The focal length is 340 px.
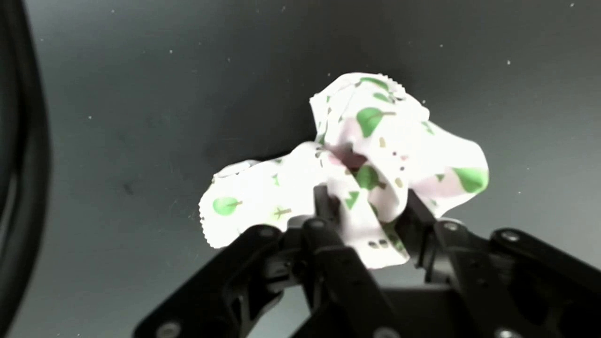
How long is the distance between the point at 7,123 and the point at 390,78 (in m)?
0.222

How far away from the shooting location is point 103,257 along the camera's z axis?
0.274 metres

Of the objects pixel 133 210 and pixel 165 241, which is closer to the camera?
pixel 133 210

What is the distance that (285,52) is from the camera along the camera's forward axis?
0.182 meters

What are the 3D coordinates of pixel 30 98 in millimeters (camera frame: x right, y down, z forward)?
(-151, -40, 192)

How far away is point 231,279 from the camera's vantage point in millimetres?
95

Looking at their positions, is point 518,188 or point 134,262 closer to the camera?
point 518,188

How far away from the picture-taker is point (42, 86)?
188 mm

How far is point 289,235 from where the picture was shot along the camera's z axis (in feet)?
0.419

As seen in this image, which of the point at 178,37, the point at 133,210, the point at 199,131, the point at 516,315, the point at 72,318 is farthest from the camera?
the point at 72,318

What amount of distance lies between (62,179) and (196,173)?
0.088 m

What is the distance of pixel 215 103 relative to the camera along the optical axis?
7.78 inches

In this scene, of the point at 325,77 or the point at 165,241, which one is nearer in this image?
the point at 325,77

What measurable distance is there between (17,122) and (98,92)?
0.056m

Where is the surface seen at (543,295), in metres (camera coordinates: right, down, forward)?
(0.075, 0.039, 0.108)

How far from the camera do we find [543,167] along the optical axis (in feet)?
0.772

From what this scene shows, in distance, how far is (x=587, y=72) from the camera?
19.6cm

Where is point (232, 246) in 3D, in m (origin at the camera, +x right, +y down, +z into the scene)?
(-0.022, 0.024, 0.111)

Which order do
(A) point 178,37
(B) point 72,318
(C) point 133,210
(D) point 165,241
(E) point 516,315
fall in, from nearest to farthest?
(E) point 516,315, (A) point 178,37, (C) point 133,210, (D) point 165,241, (B) point 72,318

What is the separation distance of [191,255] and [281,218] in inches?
4.53

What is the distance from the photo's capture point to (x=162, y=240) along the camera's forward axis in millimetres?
264

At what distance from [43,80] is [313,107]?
14.7 cm

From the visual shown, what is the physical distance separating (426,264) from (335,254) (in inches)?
2.14
